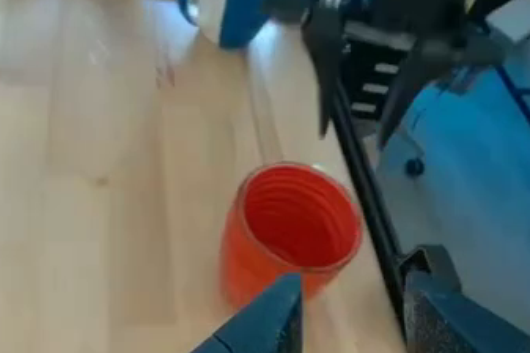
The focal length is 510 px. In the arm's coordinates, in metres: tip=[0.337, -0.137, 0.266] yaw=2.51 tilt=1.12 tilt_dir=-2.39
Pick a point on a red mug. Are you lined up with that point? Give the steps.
Red mug: pixel (288, 234)
Going straight down, the gripper lands: below the picture
Gap right in the picture ≈ 0.053 m
Gap up in the picture ≈ 0.183 m
Picture right, in the arm's axes = (cos(yaw), sin(yaw)) = (cos(2.51), sin(2.51)) = (-0.807, 0.590)
Picture up, in the arm's axes = (-sin(yaw), cos(yaw)) = (-0.590, -0.807)
Move = gap right × picture right + gap up × picture up = 0.053 × (-0.807, 0.590) + 0.183 × (-0.590, -0.807) = (-0.151, -0.116) m
Target = tip + move = (0.337, -0.137) + (-0.151, -0.116) = (0.186, -0.253) m
Distance to move = √((-0.151)² + (-0.116)²) = 0.190 m
Lined up (within 0.02 m)? 0.190 ≥ 0.02, so no
